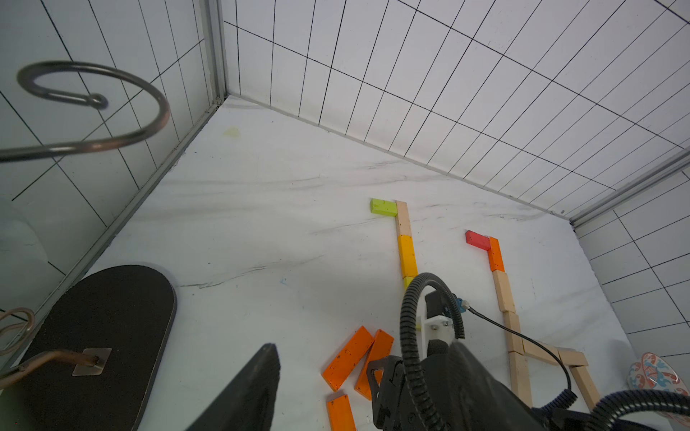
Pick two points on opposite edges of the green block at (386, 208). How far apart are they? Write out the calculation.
Physical size ≈ 6.3 cm
Endpoints: (370, 205), (397, 210)
Size in the image = √((397 - 370)² + (210 - 205)²) = 27 px
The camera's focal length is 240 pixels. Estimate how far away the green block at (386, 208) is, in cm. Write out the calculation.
Depth = focal length × physical size / size in the image = 240 × 6.3 / 27 = 56.0 cm
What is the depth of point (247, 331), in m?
0.349
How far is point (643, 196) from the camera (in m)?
0.703
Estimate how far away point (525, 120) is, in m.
0.613
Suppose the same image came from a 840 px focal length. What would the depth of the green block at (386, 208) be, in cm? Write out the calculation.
Depth = focal length × physical size / size in the image = 840 × 6.3 / 27 = 196.0 cm
